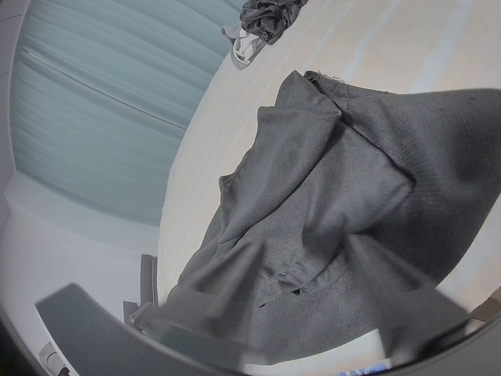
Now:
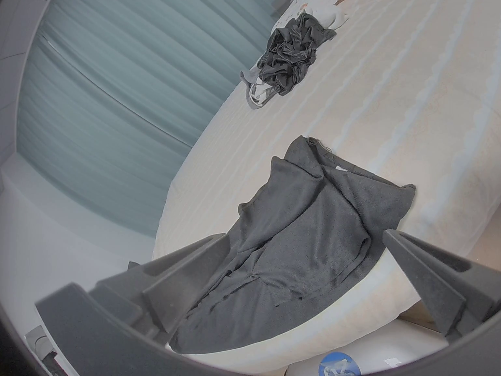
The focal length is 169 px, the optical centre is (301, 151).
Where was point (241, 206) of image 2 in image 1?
[221, 179]
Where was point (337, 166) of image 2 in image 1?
[358, 96]
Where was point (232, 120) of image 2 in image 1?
[220, 89]
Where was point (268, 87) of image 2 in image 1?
[254, 38]
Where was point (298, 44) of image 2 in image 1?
out of view
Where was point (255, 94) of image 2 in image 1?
[240, 51]
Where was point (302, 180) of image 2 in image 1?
[303, 124]
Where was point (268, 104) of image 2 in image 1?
[256, 58]
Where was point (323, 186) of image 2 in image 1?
[338, 130]
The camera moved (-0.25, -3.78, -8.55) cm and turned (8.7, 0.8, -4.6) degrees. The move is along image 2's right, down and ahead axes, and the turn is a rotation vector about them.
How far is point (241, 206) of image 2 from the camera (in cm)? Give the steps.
Same point in image 1: (221, 179)
Lens distortion: too large to triangulate
Estimated depth ≈ 28.4 cm
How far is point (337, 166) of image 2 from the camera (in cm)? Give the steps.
Same point in image 1: (358, 96)
Lens distortion: small
Without the rotation = (358, 96) rotated by (-8.7, -0.8, 4.6) degrees = (357, 128)
Disparity in y = 128 - 166 = -38 px
Pixels from centre = 128 - 151 = -23 px
Depth = (focal length × move down - pixels from centre × move ahead) / disparity = (169 × (-3.78) - (-23) × (-8.55)) / (-38) = (-638.82 - 196.65) / (-38) = -835.47 / (-38) = 22.0 cm
